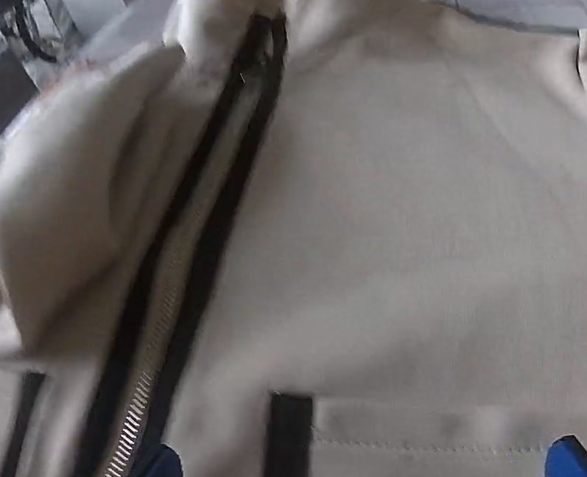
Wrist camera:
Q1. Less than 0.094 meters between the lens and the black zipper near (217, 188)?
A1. No

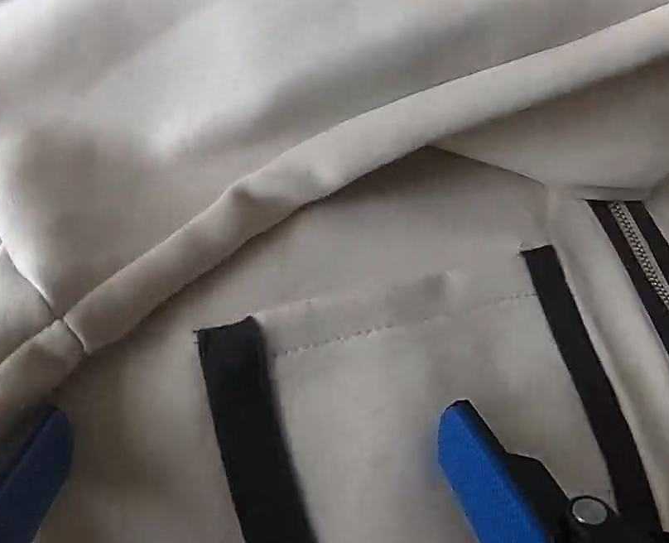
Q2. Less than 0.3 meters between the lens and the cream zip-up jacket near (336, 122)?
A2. Yes

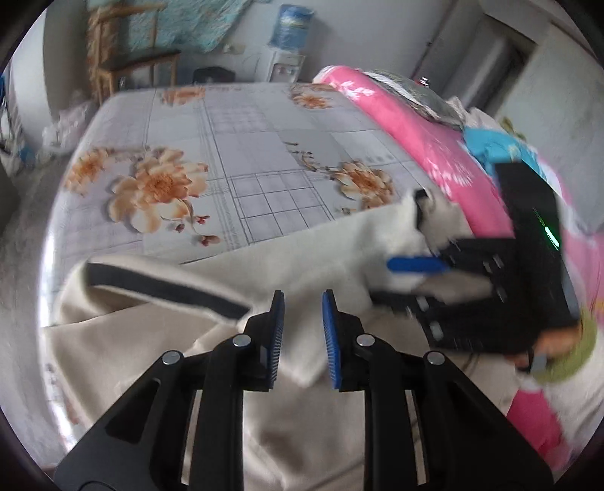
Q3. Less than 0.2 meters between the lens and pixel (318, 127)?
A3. No

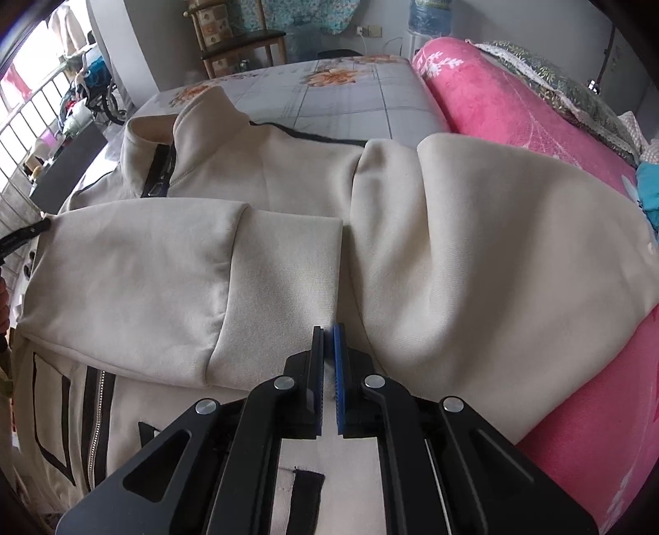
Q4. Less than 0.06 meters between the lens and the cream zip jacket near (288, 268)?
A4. No

